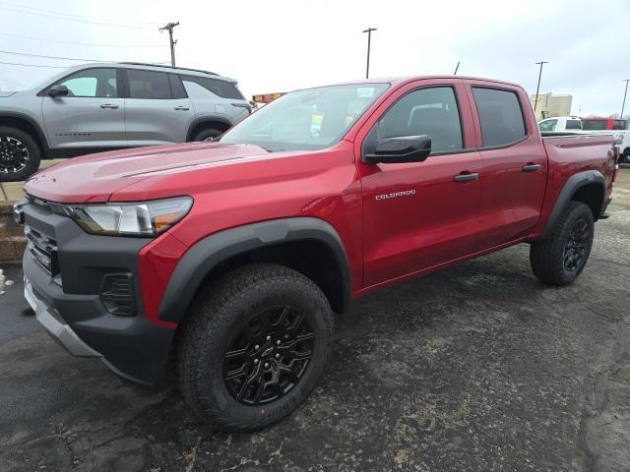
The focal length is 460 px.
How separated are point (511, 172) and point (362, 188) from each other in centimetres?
151

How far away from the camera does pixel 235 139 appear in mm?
3131

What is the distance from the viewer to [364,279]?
258 centimetres

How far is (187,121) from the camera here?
708 centimetres

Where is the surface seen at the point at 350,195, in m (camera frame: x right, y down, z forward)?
(0.19, -0.21, 2.36)

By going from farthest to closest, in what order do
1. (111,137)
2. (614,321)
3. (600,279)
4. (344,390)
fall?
(111,137)
(600,279)
(614,321)
(344,390)

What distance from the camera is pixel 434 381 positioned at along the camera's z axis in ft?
8.70

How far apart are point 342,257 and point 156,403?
49.6 inches

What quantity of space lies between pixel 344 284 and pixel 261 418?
2.55 feet

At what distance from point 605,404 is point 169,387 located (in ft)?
7.85

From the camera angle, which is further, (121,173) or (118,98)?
(118,98)

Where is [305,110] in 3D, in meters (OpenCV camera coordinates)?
(-0.06, -0.85, 3.09)

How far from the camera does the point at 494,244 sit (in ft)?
11.3

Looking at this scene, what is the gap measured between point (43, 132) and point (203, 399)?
18.0 feet

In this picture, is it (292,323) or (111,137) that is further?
(111,137)

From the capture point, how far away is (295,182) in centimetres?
221

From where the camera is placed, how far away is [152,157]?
2361 mm

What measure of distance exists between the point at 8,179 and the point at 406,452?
592cm

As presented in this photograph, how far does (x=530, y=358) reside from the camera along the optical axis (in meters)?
2.92

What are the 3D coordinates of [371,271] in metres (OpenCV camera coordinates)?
(0.32, 0.20, 2.59)

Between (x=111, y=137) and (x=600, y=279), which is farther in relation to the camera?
(x=111, y=137)

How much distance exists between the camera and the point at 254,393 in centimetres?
219

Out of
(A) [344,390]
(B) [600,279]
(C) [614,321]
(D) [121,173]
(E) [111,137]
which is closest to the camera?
(D) [121,173]
